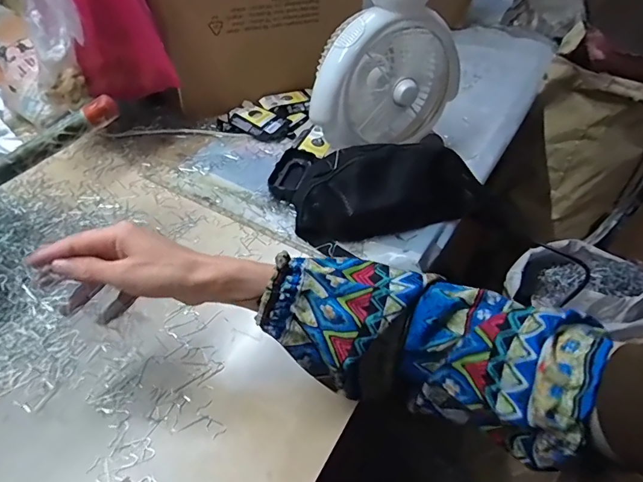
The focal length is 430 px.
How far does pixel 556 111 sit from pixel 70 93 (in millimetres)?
999

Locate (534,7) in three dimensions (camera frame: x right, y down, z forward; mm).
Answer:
(605, -667, 1269)

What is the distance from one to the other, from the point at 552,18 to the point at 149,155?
3.768 feet

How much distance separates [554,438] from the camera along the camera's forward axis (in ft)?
0.946

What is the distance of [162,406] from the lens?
1.378 feet

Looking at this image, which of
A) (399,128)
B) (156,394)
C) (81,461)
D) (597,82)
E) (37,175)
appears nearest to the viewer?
(81,461)

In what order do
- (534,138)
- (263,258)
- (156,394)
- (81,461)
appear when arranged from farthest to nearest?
1. (534,138)
2. (263,258)
3. (156,394)
4. (81,461)

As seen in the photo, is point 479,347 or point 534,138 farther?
point 534,138

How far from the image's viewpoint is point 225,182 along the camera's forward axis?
2.207 feet

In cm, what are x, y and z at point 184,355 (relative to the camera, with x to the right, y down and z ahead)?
(-14.8, 12.4, 46.1)

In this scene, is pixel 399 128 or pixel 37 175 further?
pixel 399 128

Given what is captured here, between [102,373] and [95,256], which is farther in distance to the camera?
[102,373]

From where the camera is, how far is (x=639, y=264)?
902 mm

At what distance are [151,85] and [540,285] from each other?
0.828 m

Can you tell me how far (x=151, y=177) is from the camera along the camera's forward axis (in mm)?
668

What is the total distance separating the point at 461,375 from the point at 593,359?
0.094 meters

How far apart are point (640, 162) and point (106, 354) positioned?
1.243 meters

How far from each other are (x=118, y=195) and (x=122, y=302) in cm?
30.2

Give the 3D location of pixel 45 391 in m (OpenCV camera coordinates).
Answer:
(-0.273, 0.149, 0.416)

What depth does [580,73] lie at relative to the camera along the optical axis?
0.925 metres

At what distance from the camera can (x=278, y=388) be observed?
438 millimetres

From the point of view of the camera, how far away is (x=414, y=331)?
35.1 centimetres

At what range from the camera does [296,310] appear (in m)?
0.357
